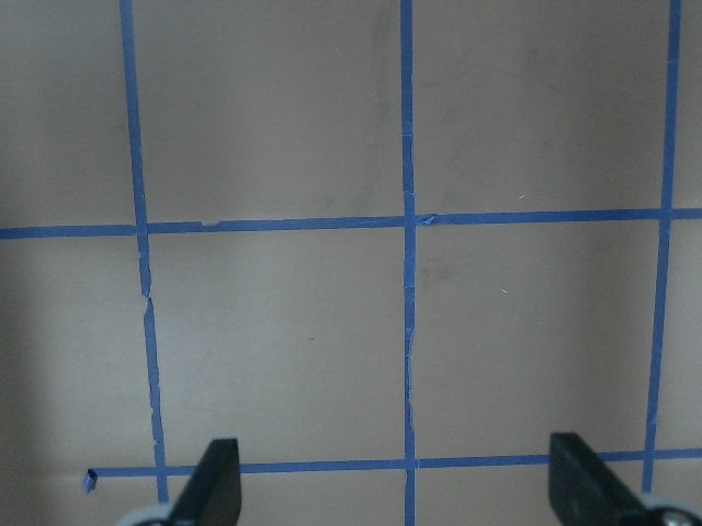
Q1. Let me check the distance from the surface at (199, 438) to the surface at (487, 445). (Unit: centimetres) Leave out the unit.
A1. 27.9

Q2. I'd like to know the distance between the surface at (251, 449) and the surface at (41, 22). (Unit: centimetres) Leave out the unit.
A2. 42.7

Q3. From where this photo was taken, how far away is the surface at (177, 341)? (Unit: centimetres) Leave out the unit.
A3. 47.5

Q4. Measure the surface at (177, 341) to the surface at (110, 374), straight line. (Unit: centimetres) Leave out the unit.
A4. 7.2

Q5. the depth at the surface at (199, 438)? (Unit: centimetres) Leave out the unit.
A5. 48.9

Q6. Check: the surface at (251, 449) nearer than 32 cm to camera? Write 1 for yes and 0 for no.
A6. 0

Q7. What's the range from the camera to the surface at (41, 22)? (Unit: centimetres) Leave out the unit.
A7. 43.5

